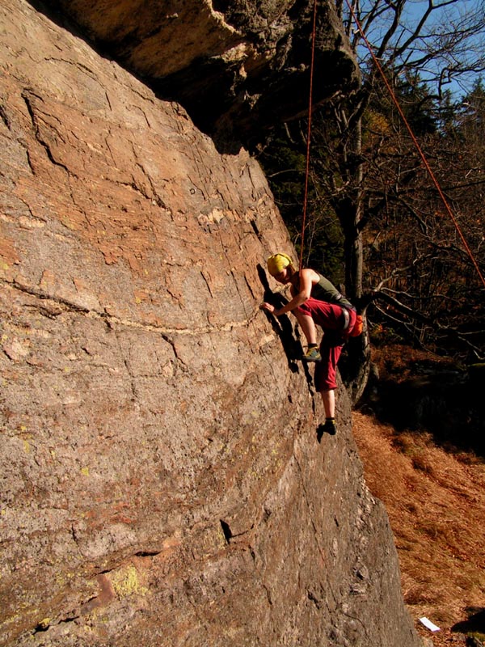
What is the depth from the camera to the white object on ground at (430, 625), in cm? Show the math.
Edge pixels: (419, 617), (438, 632)
Physical size across the line of sight ≈ 26.6 cm
Size in the image = sqrt((438 - 419)^2 + (632 - 617)^2) = 24 px
Focal length ≈ 530 px
Depth = focal length * physical size / size in the image = 530 * 26.6 / 24 = 587.4 cm
